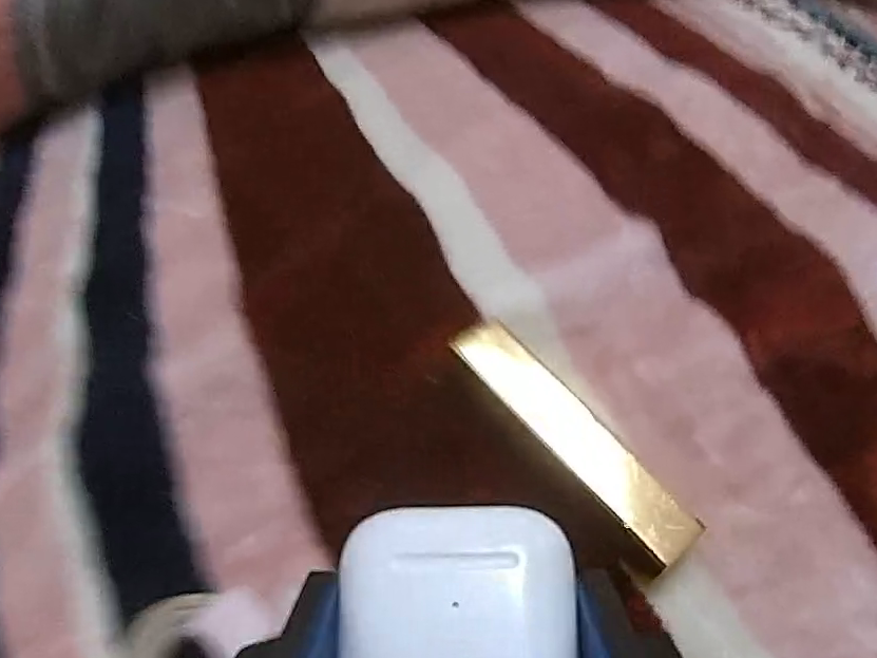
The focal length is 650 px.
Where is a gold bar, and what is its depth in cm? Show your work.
Location: (509, 369)
Edges: (478, 326), (682, 554)
Apparent size = √((682 − 478)² + (554 − 326)²) = 306 px
Physical size ≈ 8.9 cm
Distance from the camera = focal length × physical size / apparent size = 650 × 8.9 / 306 = 18.9 cm
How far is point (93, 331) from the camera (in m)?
0.212
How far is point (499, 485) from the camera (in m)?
0.185
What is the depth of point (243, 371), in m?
0.200
